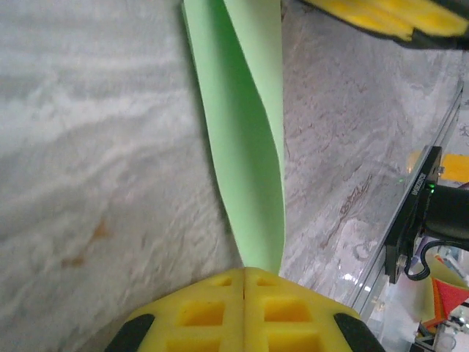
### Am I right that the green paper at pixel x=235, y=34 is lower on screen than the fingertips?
No

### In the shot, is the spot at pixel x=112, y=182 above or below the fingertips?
Above

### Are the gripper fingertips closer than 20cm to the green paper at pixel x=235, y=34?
Yes

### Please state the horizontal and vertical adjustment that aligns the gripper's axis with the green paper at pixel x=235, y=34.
0.2cm to the left; 7.3cm up

